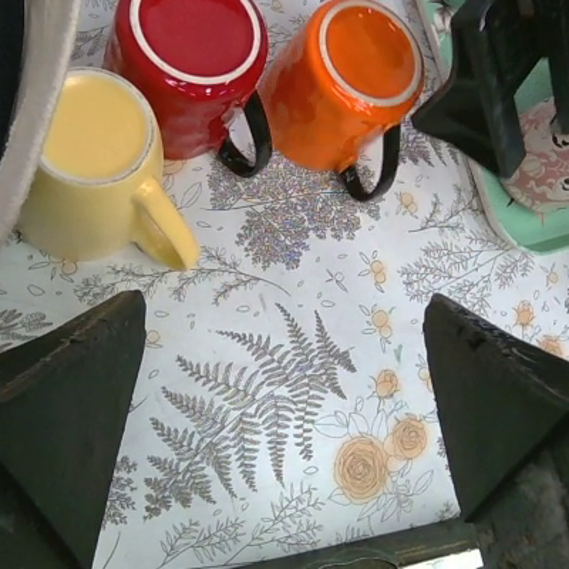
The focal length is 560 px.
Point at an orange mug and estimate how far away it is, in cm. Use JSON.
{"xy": [340, 88], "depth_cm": 31.7}
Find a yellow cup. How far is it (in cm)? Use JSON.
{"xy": [97, 199], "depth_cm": 24.3}
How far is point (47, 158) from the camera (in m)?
0.229
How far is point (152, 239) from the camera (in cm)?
30.3
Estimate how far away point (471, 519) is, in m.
0.109
